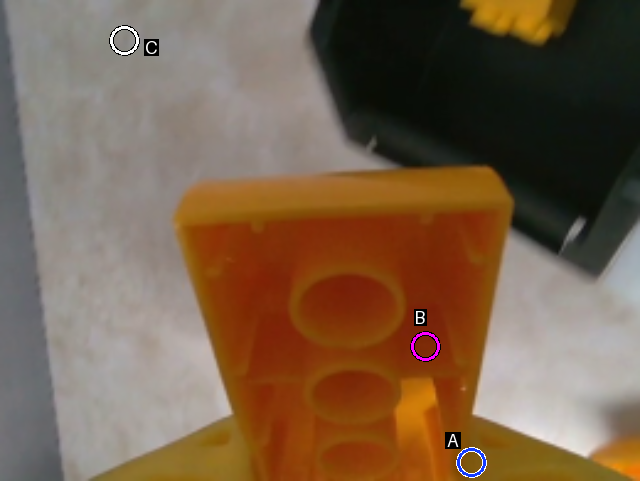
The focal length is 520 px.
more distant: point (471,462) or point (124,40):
Point (124,40).
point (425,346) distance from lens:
0.07 m.
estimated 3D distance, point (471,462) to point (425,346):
0.02 m.
